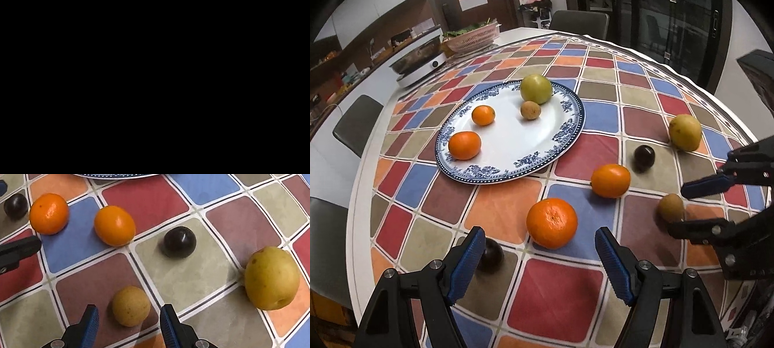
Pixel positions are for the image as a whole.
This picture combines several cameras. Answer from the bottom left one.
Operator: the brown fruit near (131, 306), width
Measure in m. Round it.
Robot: around 0.03 m
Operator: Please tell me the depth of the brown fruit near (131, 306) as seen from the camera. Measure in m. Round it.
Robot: around 0.12 m
